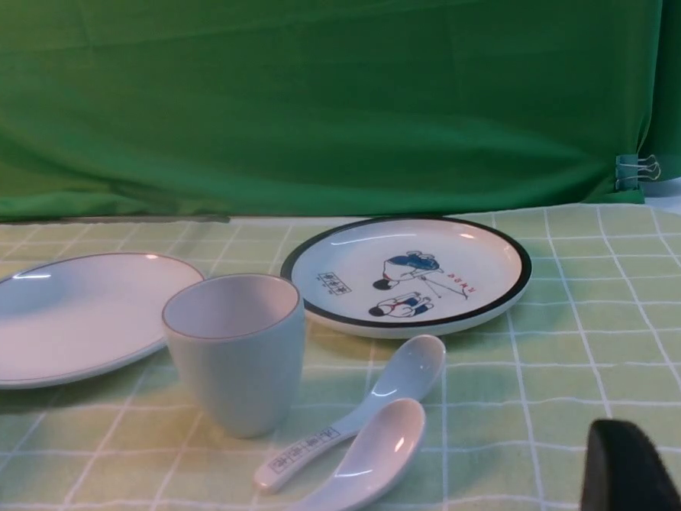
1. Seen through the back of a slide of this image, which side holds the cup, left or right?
right
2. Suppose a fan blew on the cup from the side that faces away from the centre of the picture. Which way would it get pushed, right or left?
right
